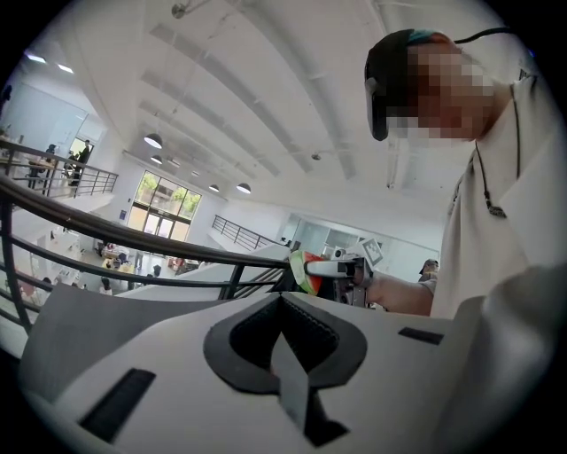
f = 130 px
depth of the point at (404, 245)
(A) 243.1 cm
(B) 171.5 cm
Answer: (A)
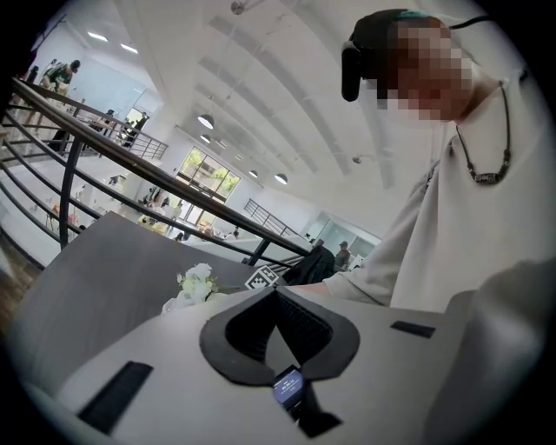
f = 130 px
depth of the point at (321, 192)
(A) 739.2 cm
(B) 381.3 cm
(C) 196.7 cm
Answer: (B)
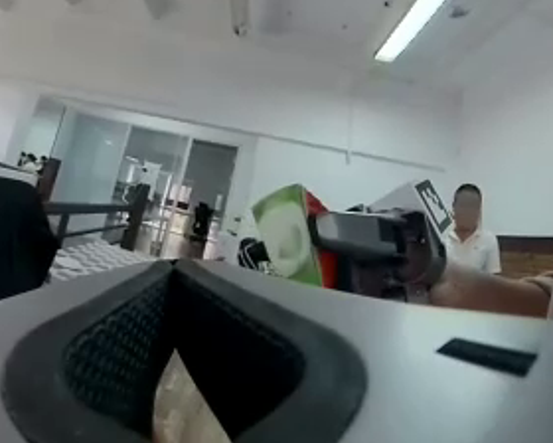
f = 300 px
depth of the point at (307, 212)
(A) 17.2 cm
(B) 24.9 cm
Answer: (B)
